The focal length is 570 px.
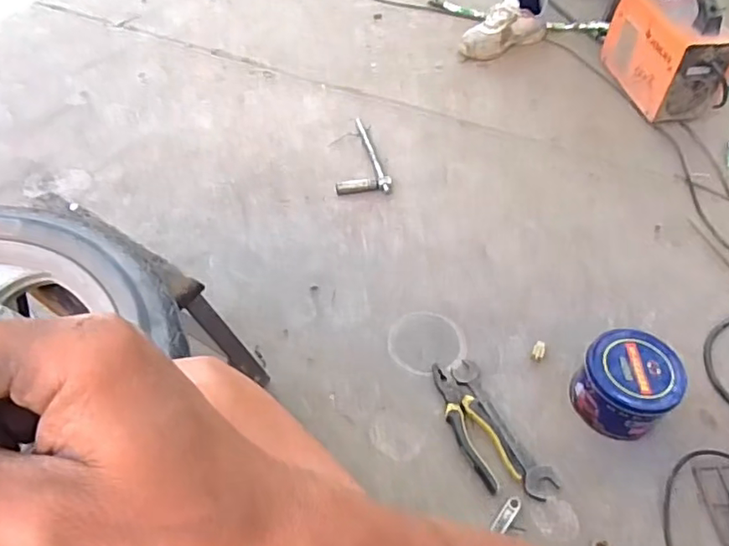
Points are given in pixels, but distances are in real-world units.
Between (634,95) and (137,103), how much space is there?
106.0 centimetres

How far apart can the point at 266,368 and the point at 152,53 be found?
35.23 inches

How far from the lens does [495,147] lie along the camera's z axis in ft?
3.78

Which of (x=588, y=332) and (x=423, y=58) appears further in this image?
(x=423, y=58)

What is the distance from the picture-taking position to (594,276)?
959 mm

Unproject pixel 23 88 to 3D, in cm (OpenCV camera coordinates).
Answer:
(-75.6, -40.9, 125.3)

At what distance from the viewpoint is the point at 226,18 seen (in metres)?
1.42

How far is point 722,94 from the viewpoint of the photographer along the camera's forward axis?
110.4cm

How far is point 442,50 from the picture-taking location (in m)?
1.36

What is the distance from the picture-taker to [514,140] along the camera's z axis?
116.7 cm

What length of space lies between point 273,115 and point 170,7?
532mm

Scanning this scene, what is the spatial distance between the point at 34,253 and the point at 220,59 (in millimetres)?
884

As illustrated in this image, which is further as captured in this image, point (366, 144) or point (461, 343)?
point (366, 144)

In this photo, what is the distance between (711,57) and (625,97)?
0.18 m

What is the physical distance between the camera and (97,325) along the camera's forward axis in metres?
0.17

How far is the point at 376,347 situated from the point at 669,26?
2.774 ft

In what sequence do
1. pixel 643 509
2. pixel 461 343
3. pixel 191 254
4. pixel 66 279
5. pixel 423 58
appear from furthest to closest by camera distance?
pixel 423 58
pixel 191 254
pixel 461 343
pixel 643 509
pixel 66 279

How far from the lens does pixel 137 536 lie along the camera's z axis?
156 millimetres

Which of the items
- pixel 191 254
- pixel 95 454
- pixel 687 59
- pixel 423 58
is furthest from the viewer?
pixel 423 58

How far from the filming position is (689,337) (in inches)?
34.06

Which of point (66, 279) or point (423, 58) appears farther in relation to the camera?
point (423, 58)

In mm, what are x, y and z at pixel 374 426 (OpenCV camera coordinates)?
(15, 213, 784)

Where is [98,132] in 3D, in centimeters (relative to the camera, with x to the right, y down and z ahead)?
(-55.5, -29.3, 118.1)
